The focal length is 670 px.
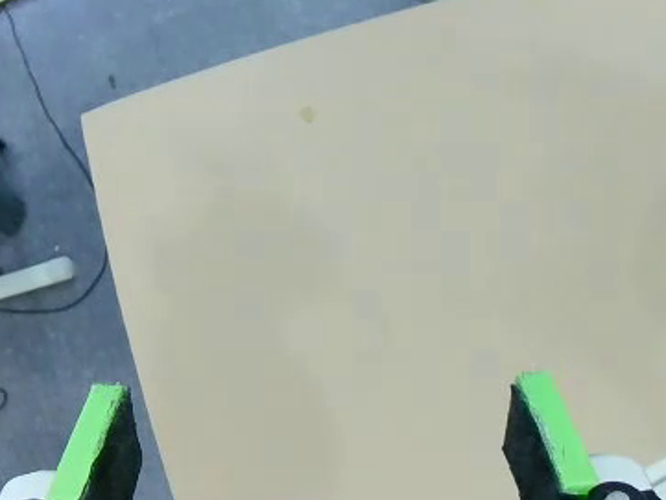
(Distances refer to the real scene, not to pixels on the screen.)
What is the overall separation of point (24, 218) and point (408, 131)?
4.350 ft

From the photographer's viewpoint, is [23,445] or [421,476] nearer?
[421,476]

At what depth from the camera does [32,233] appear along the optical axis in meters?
1.682

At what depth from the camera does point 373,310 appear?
0.685 metres

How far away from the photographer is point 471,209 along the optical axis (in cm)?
71.3

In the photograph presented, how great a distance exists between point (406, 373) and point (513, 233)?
0.623ft

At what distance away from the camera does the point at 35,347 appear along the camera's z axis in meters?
1.585

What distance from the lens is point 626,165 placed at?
72.3 cm

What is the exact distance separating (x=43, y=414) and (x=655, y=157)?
146.3 cm

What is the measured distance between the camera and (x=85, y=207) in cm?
169.6

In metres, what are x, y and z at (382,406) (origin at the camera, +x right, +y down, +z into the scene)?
(0.050, 0.156, 0.654)

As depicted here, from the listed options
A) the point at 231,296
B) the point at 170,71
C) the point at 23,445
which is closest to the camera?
the point at 231,296

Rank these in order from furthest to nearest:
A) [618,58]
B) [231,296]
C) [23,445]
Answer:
[23,445], [618,58], [231,296]

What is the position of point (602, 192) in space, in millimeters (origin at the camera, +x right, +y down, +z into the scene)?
(305, -62, 714)

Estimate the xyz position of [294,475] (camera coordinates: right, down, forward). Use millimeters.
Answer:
(-38, 222, 636)

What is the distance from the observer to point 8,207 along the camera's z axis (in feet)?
5.305

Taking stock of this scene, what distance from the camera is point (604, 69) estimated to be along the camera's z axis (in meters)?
0.764

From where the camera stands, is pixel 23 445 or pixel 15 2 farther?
pixel 15 2

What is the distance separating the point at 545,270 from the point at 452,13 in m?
0.342

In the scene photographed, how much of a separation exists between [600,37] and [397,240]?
1.256 feet

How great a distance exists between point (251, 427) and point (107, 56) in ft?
4.983

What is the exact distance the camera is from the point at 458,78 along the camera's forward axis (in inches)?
30.09

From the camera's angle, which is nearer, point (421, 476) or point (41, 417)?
point (421, 476)
